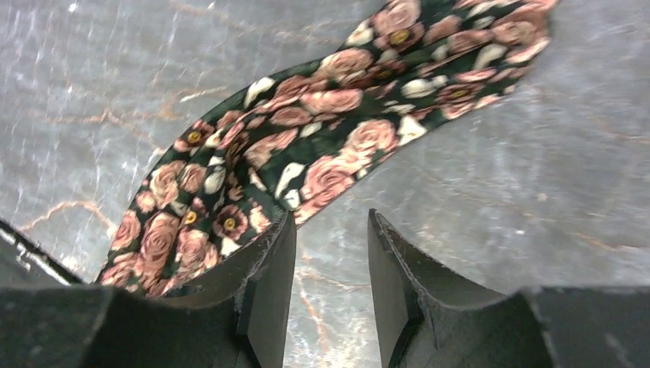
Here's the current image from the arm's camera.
Prompt: How far back from the spot at (489, 18) is the spot at (326, 256) along the optical axis, in millimetres? A rough figure will do.
Response: 38

Prompt: Relative to the camera, is the spot at (558, 82) farther off than the spot at (169, 135)? True or false?
Response: False

Prompt: How far is the spot at (357, 63) from me, looking through this camera, in millimetres? A rough figure will do.
Response: 202

Prompt: Depth estimate for the spot at (563, 122), please. Give it in millimetres. A rough figure will do.
Response: 211

Prompt: Depth to the spot at (422, 95), please. Give it in millimetres. A rough figure will do.
Response: 197

Prompt: Compute the norm of the vector from the spot at (169, 135) to the spot at (489, 18). Give it in millimetres. A rough figure will do.
Response: 211

